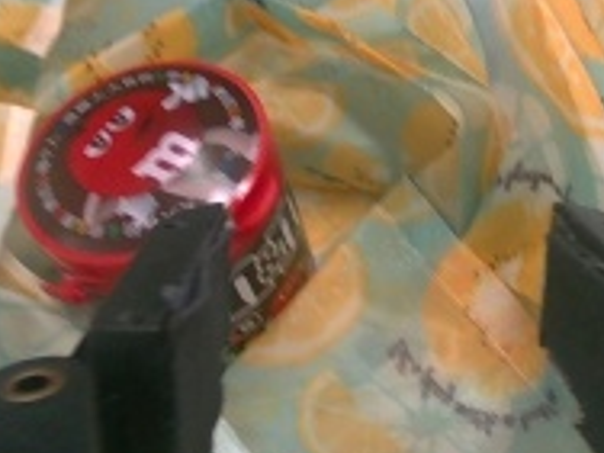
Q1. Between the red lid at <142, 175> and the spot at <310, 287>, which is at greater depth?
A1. The spot at <310, 287>

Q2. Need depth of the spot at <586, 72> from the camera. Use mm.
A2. 195 millimeters

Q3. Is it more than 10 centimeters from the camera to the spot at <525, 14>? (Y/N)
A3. Y

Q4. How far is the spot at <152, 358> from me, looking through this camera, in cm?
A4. 7.2 centimeters

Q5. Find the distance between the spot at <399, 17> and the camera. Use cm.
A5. 20.4 centimeters

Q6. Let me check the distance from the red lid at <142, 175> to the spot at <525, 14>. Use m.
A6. 0.108 meters

